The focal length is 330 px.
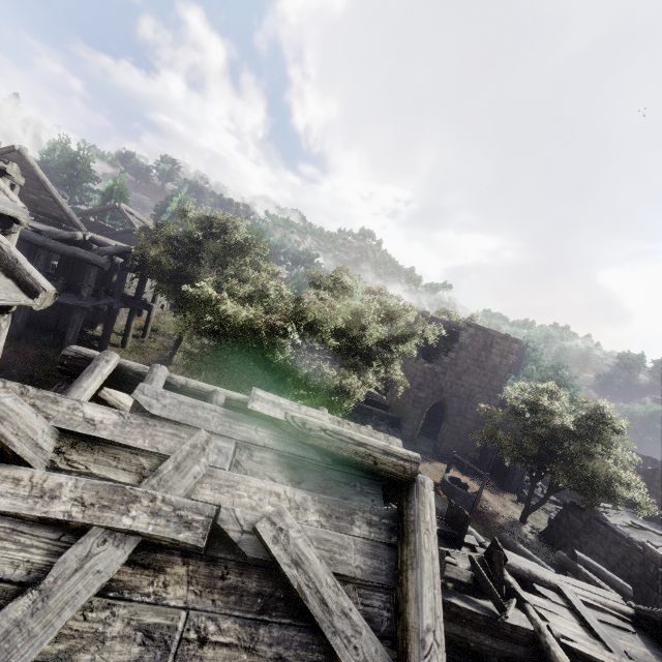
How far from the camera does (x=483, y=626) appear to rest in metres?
6.78

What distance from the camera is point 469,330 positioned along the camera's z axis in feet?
76.0

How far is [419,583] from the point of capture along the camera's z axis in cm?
337

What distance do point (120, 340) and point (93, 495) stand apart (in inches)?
832

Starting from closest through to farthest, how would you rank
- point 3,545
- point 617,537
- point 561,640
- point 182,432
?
point 3,545
point 182,432
point 561,640
point 617,537

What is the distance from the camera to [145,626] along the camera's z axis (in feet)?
8.29

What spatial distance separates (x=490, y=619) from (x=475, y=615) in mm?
331

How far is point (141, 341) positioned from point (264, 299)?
579 inches

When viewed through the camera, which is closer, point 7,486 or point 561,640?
point 7,486

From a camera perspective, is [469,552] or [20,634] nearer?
[20,634]

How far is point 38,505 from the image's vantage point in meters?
2.74

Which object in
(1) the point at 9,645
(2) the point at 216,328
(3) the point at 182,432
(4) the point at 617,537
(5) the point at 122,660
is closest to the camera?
(1) the point at 9,645

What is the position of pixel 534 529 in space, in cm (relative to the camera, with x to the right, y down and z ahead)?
(1099, 1071, 1789)

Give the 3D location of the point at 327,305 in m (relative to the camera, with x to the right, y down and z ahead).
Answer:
(-0.14, -0.95, 12.45)

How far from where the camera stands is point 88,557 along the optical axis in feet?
8.59

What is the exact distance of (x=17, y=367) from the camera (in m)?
13.9

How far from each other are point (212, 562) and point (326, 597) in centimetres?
109

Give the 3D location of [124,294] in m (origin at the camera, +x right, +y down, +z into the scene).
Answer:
(-13.47, -2.40, 21.61)

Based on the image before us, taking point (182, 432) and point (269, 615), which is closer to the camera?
point (269, 615)

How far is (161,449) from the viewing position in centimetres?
352

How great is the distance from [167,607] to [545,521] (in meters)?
26.2

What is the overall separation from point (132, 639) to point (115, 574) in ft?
1.56

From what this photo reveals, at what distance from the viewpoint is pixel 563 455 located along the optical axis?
15562 millimetres
